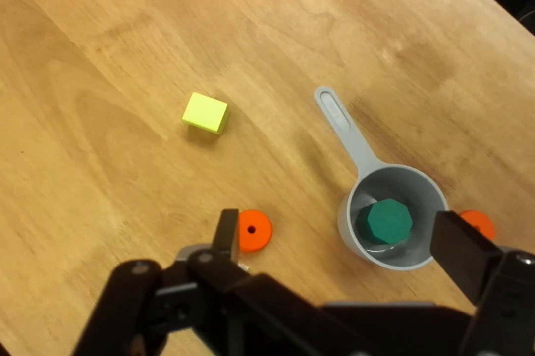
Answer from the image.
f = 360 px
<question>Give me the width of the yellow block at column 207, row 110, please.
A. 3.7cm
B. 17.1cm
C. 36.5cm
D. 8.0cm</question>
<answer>A</answer>
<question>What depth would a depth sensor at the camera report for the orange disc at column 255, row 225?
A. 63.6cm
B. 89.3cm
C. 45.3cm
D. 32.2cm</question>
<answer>D</answer>
